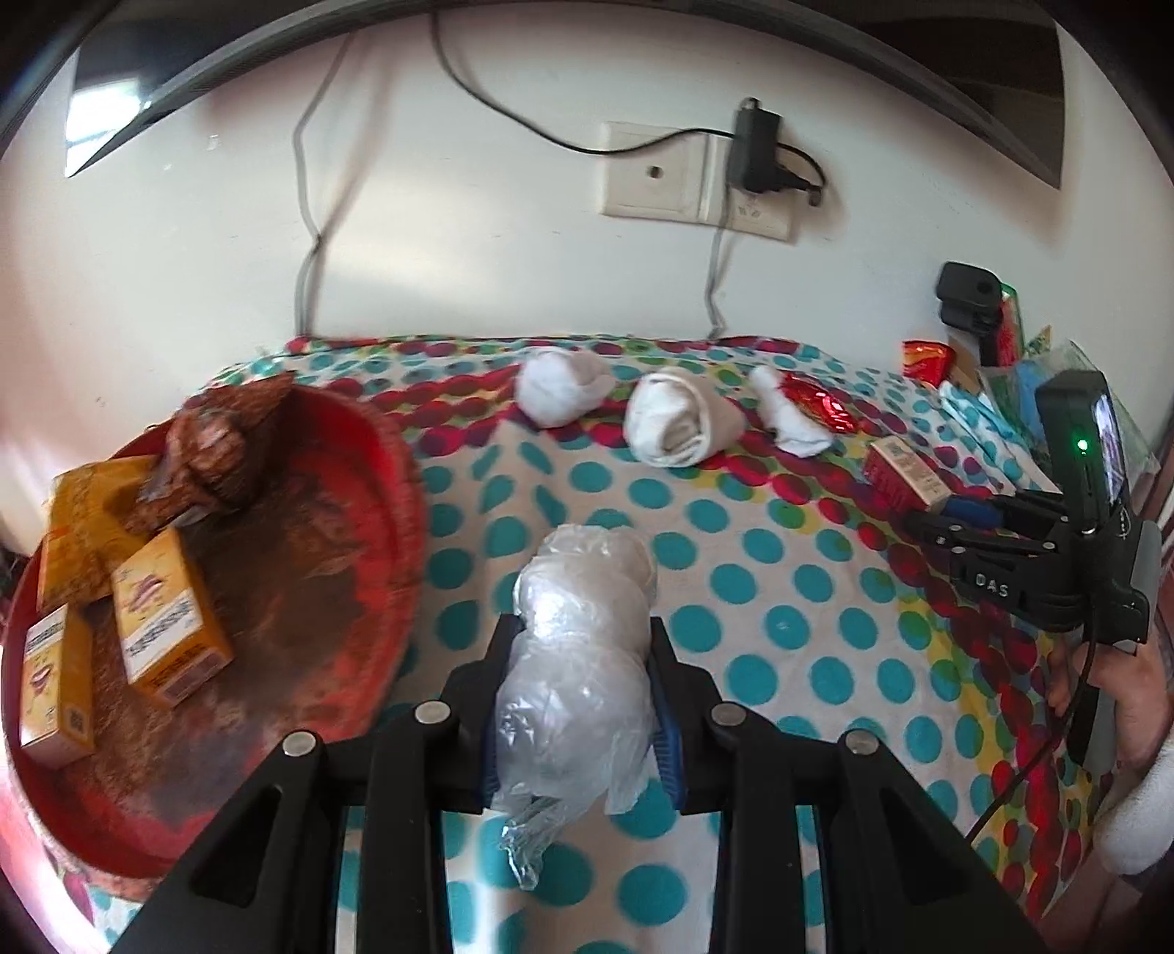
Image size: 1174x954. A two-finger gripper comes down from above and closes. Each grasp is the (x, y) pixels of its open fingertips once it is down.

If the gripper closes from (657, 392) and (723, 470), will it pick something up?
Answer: Yes

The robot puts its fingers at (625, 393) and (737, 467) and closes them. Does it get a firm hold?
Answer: Yes

